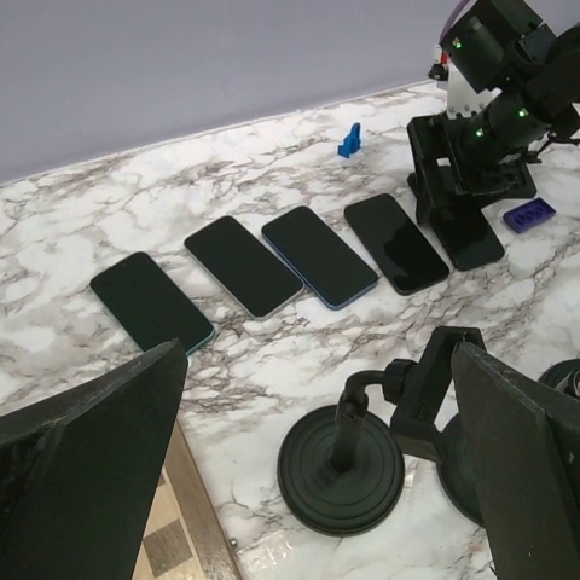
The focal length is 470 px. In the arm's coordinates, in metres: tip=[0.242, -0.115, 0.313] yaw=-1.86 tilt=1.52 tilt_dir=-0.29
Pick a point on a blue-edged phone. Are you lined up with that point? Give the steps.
Blue-edged phone: pixel (145, 301)
Where the gripper would land if it went straight down: (314, 536)
Error right in the image ≈ -0.189 m
Error up in the image ≈ 0.224 m
Image right, in the arm's axes = (cos(yaw), sin(yaw)) = (cos(-1.86), sin(-1.86)) = (-0.285, -0.958)
Image up, in the arm's axes = (-sin(yaw), cos(yaw)) = (0.958, -0.285)
Move = error right × image right + error up × image up = -0.189 × (-0.285, -0.958) + 0.224 × (0.958, -0.285) = (0.268, 0.117) m
Target = tip + move = (0.242, -0.115) + (0.268, 0.117) = (0.510, 0.002) m
Length of the move = √(0.268² + 0.117²) = 0.292 m
Lined up (within 0.02 m)? 0.292 ≥ 0.02, so no
